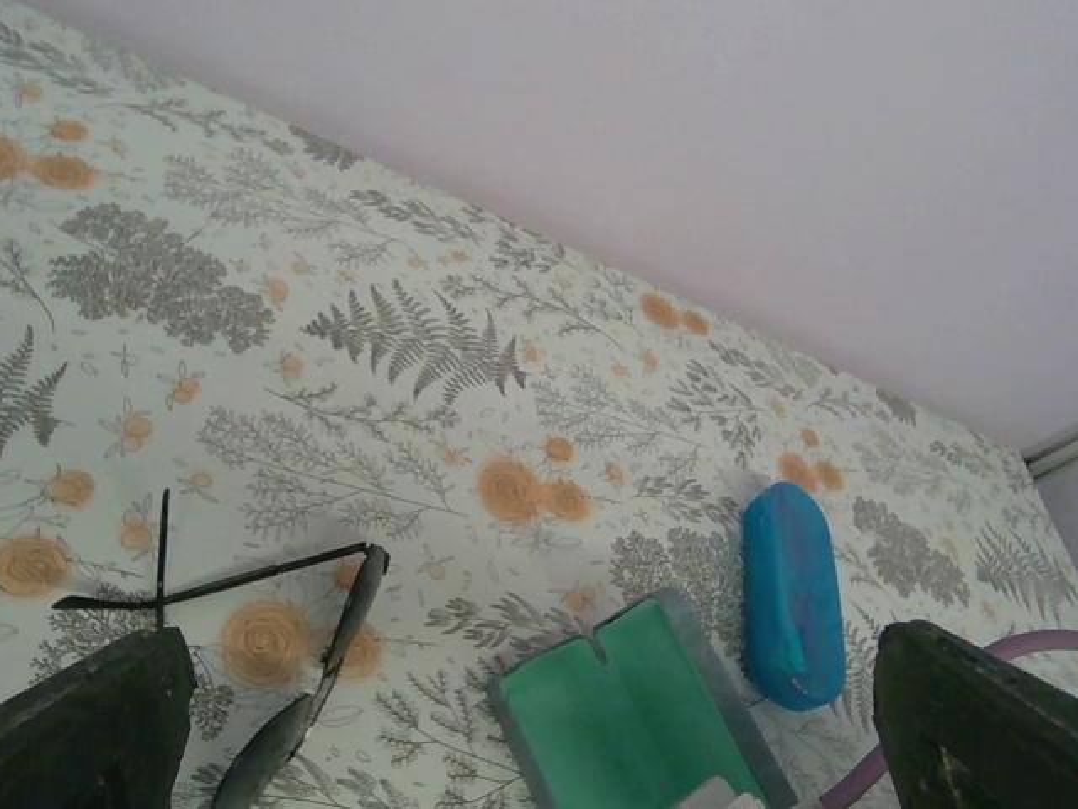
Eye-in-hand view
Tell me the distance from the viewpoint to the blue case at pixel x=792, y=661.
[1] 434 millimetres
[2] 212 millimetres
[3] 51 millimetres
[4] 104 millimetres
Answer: [1]
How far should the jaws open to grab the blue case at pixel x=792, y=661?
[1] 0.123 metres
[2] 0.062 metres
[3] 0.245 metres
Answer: [2]
